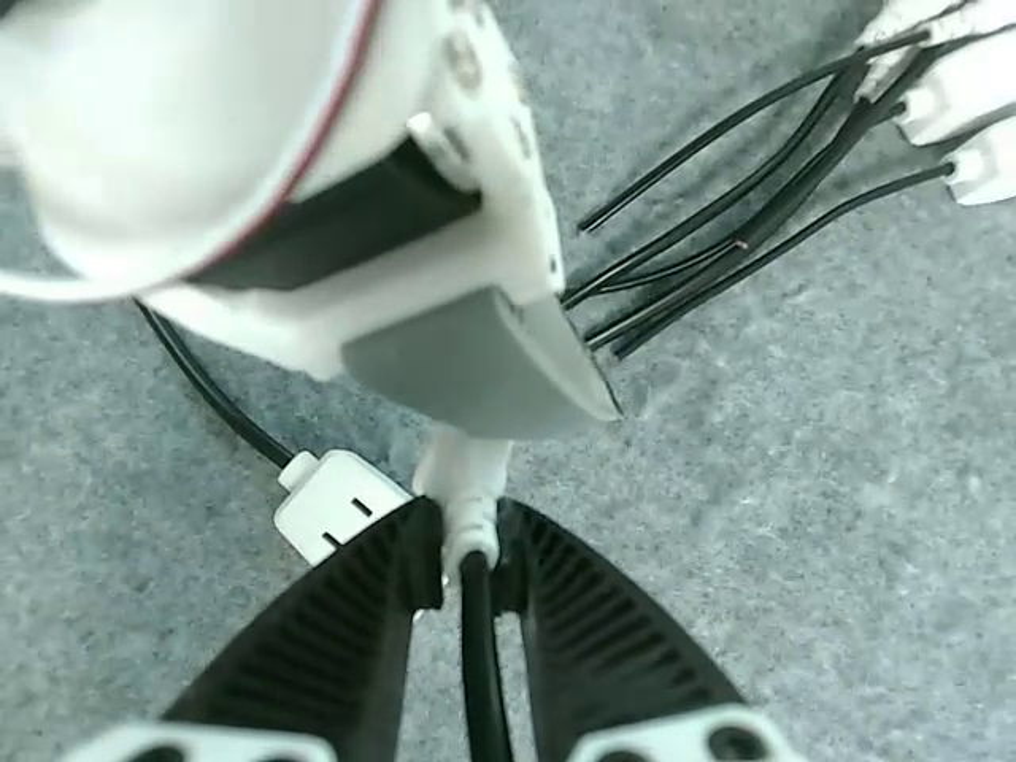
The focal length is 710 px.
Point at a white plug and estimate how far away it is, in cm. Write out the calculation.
Location: (340, 496)
Opposite edges: (278, 529), (371, 465)
Apparent span = √((371 − 278)² + (529 − 465)²) = 113 px
Actual span ≈ 3.0 cm
Distance from the camera = focal length × actual span ÷ apparent span = 710 × 3.0 ÷ 113 = 18.8 cm
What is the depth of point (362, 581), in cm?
10.1
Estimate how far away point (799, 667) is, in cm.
21.7
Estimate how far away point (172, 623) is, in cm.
20.2
